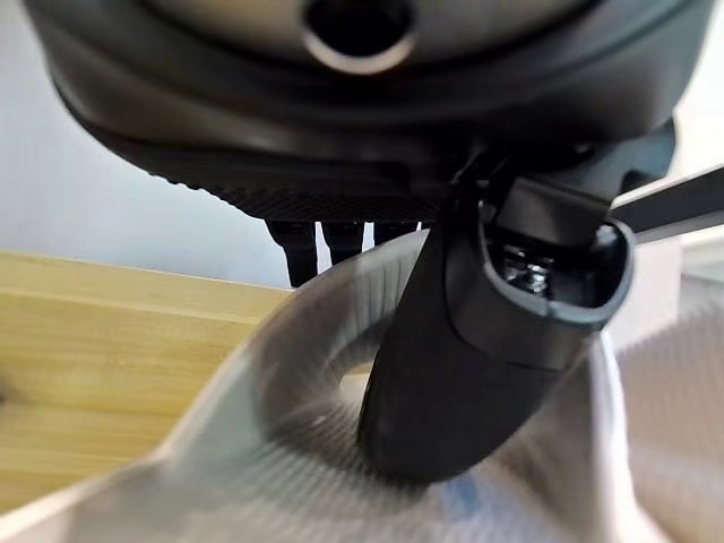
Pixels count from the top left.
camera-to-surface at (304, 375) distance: 4.1in
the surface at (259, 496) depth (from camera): 3.1in
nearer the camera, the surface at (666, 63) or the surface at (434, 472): the surface at (666, 63)
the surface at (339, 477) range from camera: 3.4in
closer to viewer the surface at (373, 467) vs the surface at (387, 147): the surface at (387, 147)
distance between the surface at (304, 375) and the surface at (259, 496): 1.3in
